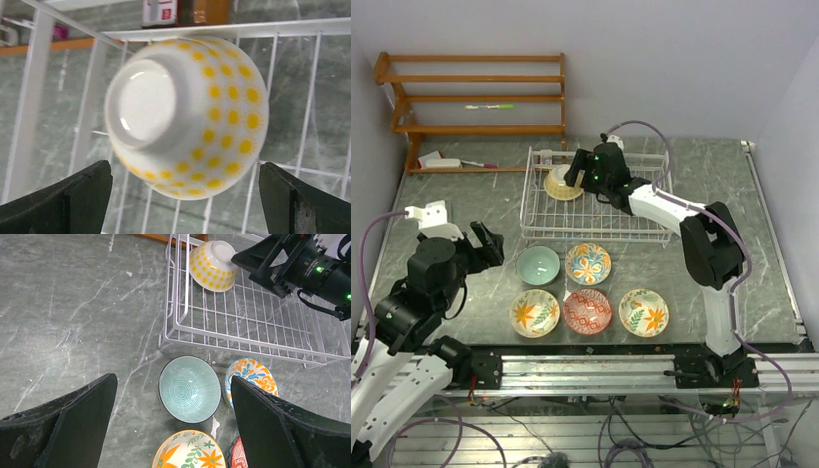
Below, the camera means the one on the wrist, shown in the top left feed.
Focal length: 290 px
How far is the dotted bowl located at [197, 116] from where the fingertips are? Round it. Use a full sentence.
From the fingertips, the distance to the dotted bowl located at [197, 116] comes to 3 centimetres.

